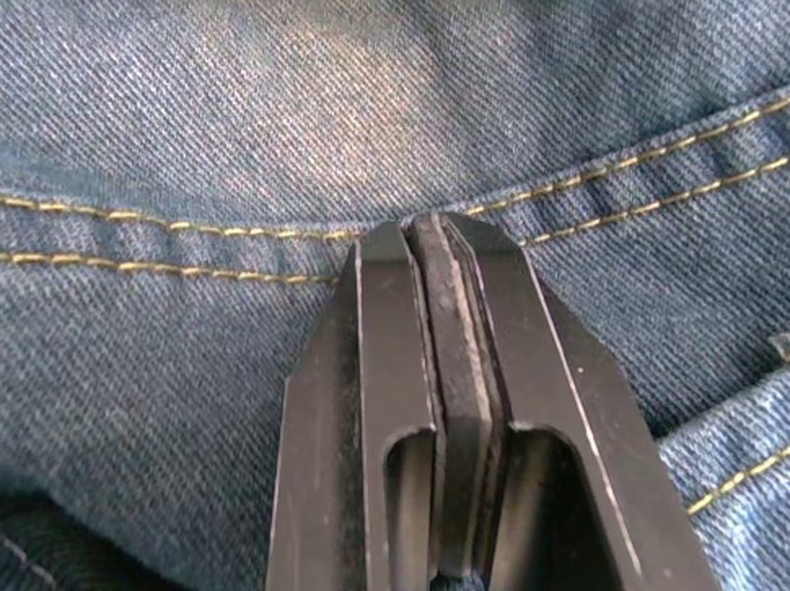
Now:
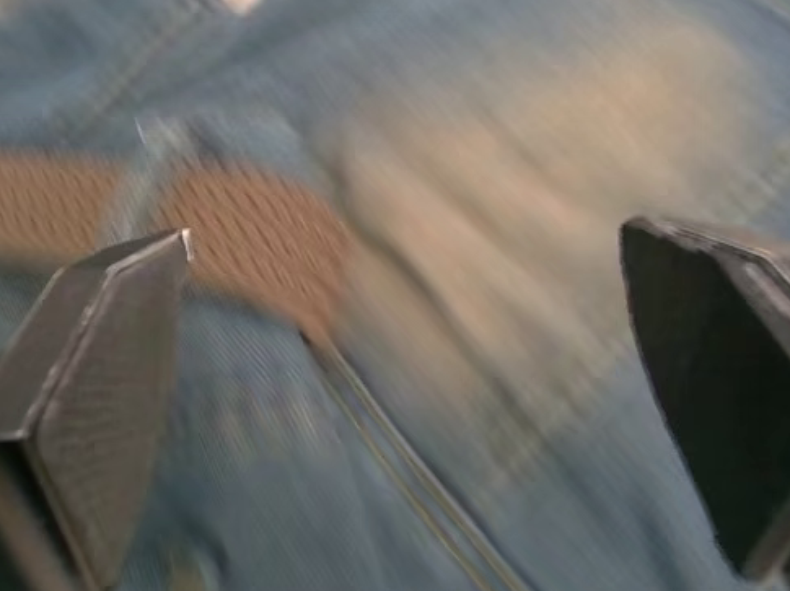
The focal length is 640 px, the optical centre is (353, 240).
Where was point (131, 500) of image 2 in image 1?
on the gripper
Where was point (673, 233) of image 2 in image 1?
on the gripper
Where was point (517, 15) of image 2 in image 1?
out of view
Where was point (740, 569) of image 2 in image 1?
on the gripper
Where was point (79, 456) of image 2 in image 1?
on the gripper
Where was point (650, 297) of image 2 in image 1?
on the gripper
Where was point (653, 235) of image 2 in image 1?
on the gripper
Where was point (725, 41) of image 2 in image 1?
out of view
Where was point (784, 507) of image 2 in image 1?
on the gripper
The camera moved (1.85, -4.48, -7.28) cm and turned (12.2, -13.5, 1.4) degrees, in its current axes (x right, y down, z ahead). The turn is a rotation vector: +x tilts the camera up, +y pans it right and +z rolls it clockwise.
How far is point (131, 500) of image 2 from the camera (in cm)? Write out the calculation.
In image 1: it moves with the camera, so can't triangulate
Estimated depth ≈ 7.7 cm
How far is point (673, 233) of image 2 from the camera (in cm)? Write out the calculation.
In image 1: it moves with the camera, so can't triangulate
Estimated depth ≈ 8.5 cm
